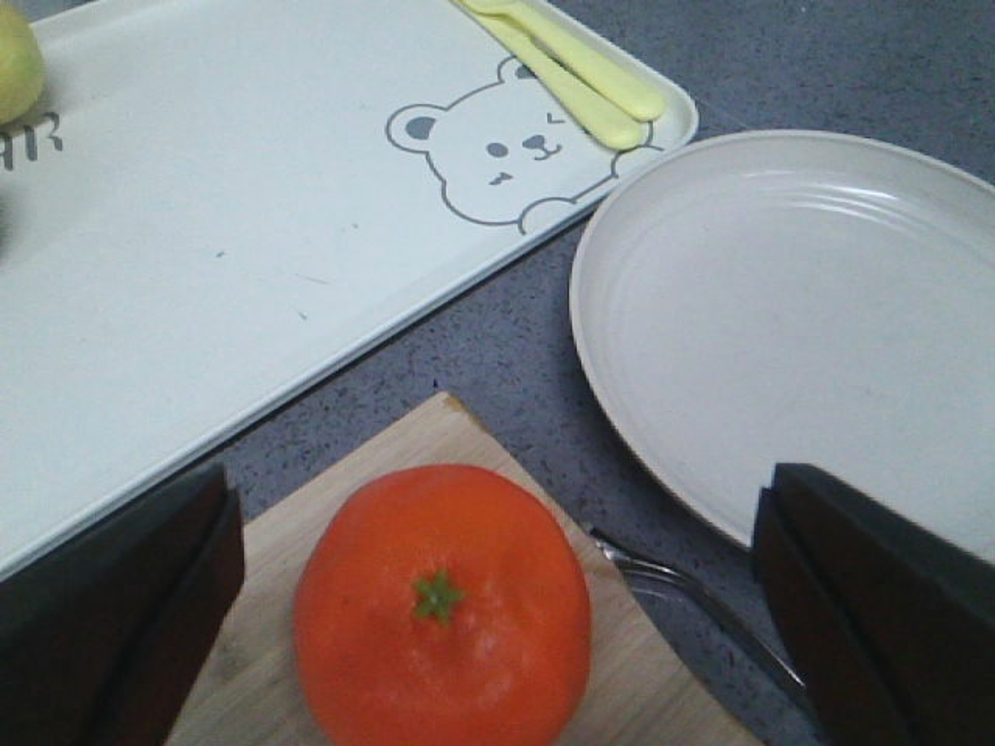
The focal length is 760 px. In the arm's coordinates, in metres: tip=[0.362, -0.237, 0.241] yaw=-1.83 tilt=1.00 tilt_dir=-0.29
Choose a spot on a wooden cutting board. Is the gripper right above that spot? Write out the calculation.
Wooden cutting board: pixel (644, 700)
Going straight down, the gripper lands at: (474, 651)
Offset right in the picture ≈ 0.047 m
Offset up in the picture ≈ 0.002 m
Picture right, in the arm's axes = (cos(yaw), sin(yaw)) = (cos(-1.83), sin(-1.83)) = (-0.256, -0.967)
Picture up, in the arm's axes = (-sin(yaw), cos(yaw)) = (0.967, -0.256)
Move = offset right * picture right + offset up * picture up = 0.047 * (-0.256, -0.967) + 0.002 * (0.967, -0.256) = (-0.010, -0.046) m
Target = tip + move = (0.362, -0.237) + (-0.010, -0.046) = (0.352, -0.283) m
Length of the move = sqrt((-0.010)^2 + (-0.046)^2) = 0.047 m
Lined up (within 0.02 m)? 0.047 >= 0.02, so no
